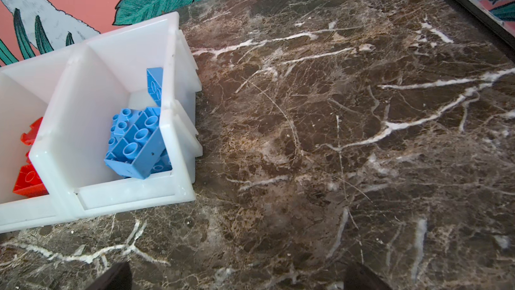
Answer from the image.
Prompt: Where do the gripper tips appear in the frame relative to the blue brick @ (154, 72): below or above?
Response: below

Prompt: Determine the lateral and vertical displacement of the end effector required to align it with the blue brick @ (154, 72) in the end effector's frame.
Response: left by 0.096m / up by 0.050m

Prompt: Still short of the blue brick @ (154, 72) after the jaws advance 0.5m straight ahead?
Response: no

